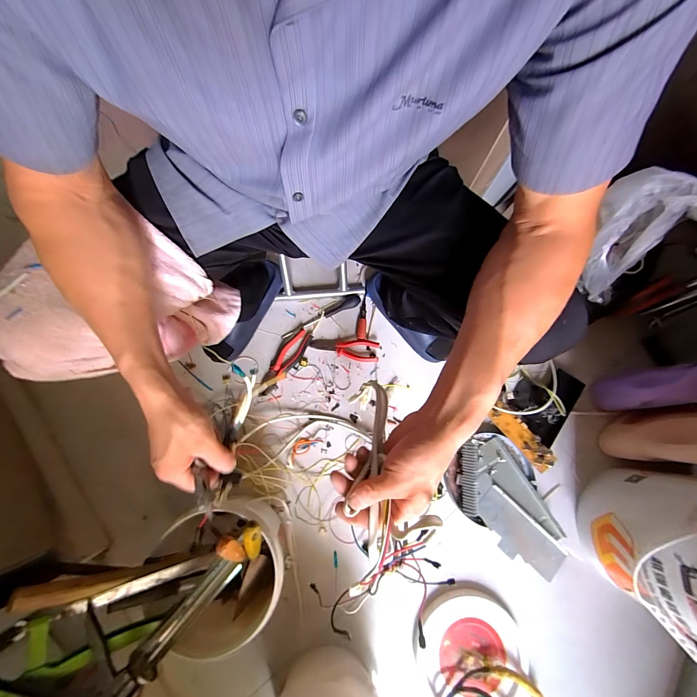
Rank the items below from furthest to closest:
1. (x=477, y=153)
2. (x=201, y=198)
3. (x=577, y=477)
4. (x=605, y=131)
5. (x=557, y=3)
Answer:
(x=577, y=477)
(x=477, y=153)
(x=201, y=198)
(x=605, y=131)
(x=557, y=3)

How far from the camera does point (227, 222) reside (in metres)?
0.413

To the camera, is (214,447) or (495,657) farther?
(495,657)

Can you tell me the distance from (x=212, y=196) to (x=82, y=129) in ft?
0.518

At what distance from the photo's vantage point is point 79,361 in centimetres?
36.9

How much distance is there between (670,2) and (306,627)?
36.23 inches

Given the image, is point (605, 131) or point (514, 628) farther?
point (514, 628)

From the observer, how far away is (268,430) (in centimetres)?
73.5

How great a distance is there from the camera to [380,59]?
0.196 m

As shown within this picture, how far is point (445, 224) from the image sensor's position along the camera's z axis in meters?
0.382

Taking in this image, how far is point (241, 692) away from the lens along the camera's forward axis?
635 millimetres

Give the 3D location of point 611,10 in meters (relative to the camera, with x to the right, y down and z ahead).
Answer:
(0.137, -0.177, 0.159)

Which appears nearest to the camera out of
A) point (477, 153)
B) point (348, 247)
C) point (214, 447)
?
point (214, 447)

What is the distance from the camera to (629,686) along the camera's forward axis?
2.043 feet

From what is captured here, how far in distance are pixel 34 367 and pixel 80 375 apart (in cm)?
5.9

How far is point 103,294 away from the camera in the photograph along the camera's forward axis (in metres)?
0.310

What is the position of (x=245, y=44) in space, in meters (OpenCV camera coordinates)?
(-0.064, -0.190, 0.190)

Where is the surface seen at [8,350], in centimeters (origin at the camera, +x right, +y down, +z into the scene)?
(-36.6, 0.2, 32.8)

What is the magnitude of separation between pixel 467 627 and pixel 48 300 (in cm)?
92.1

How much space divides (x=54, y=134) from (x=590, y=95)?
0.380m

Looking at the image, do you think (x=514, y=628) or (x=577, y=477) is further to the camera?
(x=577, y=477)

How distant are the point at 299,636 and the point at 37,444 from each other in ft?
2.222

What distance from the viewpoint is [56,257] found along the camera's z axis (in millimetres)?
294
